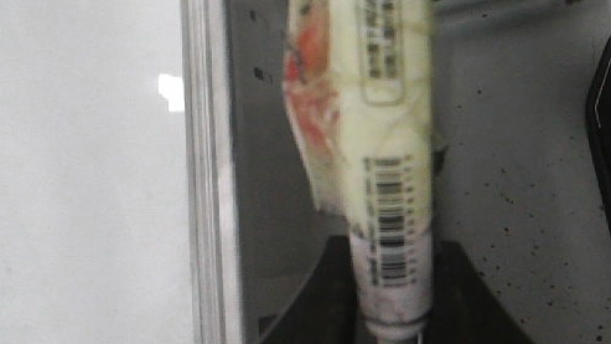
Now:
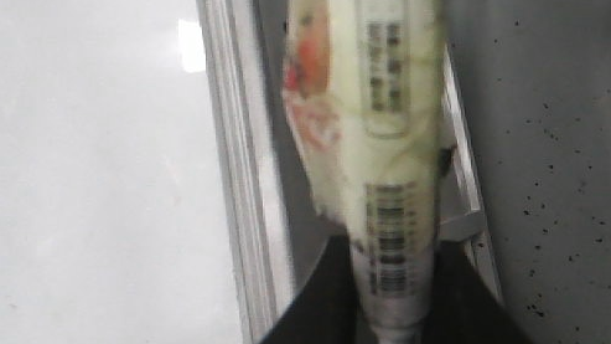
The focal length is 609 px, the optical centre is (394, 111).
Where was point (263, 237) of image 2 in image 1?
[217, 232]
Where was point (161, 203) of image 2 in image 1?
[135, 197]
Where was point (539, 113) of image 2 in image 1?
[497, 177]
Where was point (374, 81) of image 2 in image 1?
moved
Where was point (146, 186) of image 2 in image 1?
[124, 183]
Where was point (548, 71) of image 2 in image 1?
[506, 138]
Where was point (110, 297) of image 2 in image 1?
[85, 271]
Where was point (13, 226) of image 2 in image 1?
[11, 205]
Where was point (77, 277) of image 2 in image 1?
[59, 252]
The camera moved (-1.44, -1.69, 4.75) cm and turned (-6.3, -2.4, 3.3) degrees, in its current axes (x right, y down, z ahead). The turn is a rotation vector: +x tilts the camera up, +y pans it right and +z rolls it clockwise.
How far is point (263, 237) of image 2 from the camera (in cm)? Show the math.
In image 1: (217, 232)
Lens distortion: small
Without the rotation = (217, 232) rotated by (6.3, 2.4, -3.3) degrees = (252, 172)
Disparity in y = 172 - 237 = -65 px
Pixels from centre = 172 - 111 = 61 px
Depth = (focal length * move down - pixels from centre * move ahead) / disparity = (609 * (-1.69) - 61 * 4.75) / (-65) = (-1029.21 - 289.75) / (-65) = -1318.96 / (-65) = 20.3 cm
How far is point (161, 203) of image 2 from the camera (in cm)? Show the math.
In image 1: (135, 197)
Lens distortion: small
Without the rotation = (135, 197) rotated by (6.3, 2.4, -3.3) degrees = (170, 142)
Disparity in y = 142 - 203 = -61 px
Pixels from centre = 142 - 111 = 31 px
Depth = (focal length * move down - pixels from centre * move ahead) / disparity = (609 * (-1.69) - 31 * 4.75) / (-61) = (-1029.21 - 147.25) / (-61) = -1176.46 / (-61) = 19.3 cm
